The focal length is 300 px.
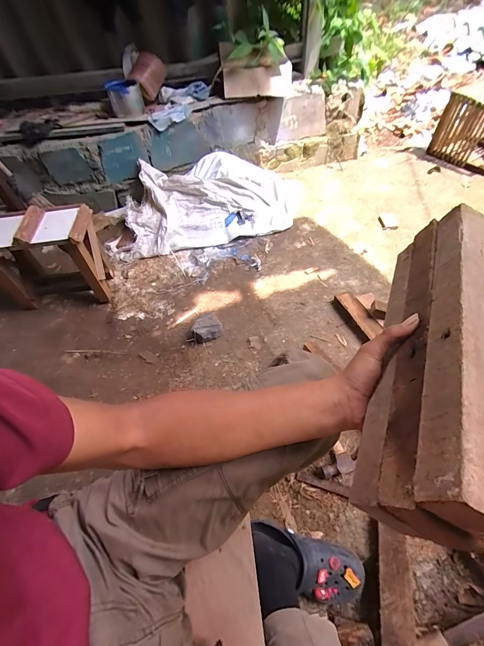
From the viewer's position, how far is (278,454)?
361 millimetres

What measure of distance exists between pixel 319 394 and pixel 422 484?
14.1cm

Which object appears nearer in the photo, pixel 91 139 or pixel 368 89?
pixel 91 139

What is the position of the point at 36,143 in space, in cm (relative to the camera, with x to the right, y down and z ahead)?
(-92.6, -80.9, 133.7)

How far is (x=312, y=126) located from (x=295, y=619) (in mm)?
1912

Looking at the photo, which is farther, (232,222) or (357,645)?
(232,222)

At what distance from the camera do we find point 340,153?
171.8 cm

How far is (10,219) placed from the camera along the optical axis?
3.418 ft

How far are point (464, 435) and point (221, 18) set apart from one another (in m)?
1.951

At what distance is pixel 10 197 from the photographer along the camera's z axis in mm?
1418

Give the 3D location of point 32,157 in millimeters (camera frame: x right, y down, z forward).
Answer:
(-974, -770, 1379)

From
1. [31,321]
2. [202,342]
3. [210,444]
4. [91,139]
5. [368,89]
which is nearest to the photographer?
[210,444]

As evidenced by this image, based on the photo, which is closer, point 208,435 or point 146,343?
point 208,435

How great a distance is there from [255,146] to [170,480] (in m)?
1.653

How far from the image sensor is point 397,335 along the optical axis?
321 mm

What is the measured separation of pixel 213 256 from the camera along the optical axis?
1301 mm

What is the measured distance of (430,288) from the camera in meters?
0.334

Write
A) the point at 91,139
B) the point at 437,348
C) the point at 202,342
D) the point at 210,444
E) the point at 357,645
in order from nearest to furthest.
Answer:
the point at 437,348 < the point at 210,444 < the point at 357,645 < the point at 202,342 < the point at 91,139

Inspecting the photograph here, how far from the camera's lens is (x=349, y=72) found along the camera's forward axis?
1554 mm

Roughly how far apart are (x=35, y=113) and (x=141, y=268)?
1064 mm

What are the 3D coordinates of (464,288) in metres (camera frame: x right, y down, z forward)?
(0.216, -0.034, 0.288)

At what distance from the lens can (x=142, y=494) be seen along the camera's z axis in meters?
0.366

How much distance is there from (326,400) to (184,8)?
185.4 centimetres
